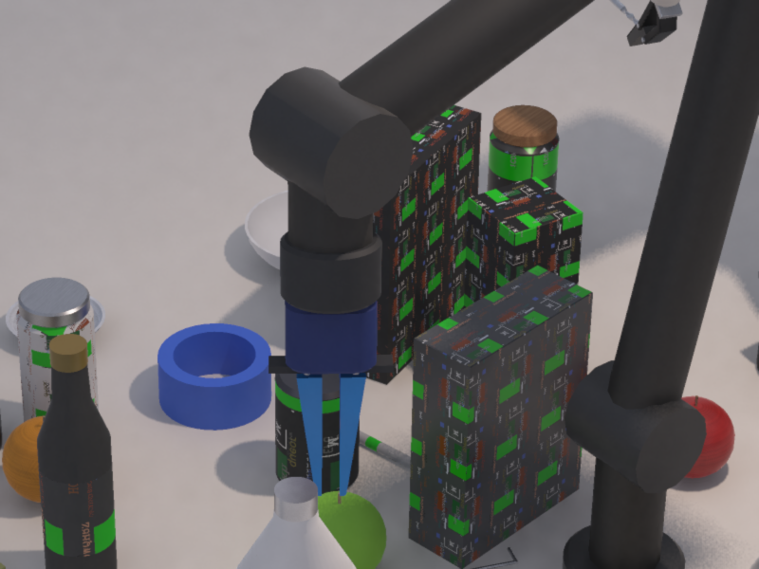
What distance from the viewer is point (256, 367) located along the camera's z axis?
2.34m

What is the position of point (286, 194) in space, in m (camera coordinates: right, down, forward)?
(-0.095, -0.091, 2.616)

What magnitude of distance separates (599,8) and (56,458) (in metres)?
1.23

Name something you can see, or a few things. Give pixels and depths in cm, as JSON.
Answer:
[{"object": "box", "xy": [496, 414], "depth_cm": 211.8}]

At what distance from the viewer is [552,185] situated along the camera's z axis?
8.404 feet

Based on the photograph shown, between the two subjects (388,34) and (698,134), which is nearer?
(698,134)

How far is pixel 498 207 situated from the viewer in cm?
229.1

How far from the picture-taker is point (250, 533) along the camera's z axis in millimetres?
2210

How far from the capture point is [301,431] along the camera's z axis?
2.21 metres

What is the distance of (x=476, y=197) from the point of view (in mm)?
2304

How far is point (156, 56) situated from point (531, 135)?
60.6 cm

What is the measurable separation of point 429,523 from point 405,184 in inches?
12.65

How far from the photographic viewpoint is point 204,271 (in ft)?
8.41

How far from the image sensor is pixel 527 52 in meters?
2.97

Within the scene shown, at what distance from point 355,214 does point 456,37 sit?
5.52 inches

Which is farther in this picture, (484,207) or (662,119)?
(662,119)

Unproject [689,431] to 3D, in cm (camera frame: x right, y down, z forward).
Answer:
(24.6, 11.7, 204.3)

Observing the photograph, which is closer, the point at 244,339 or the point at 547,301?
the point at 547,301
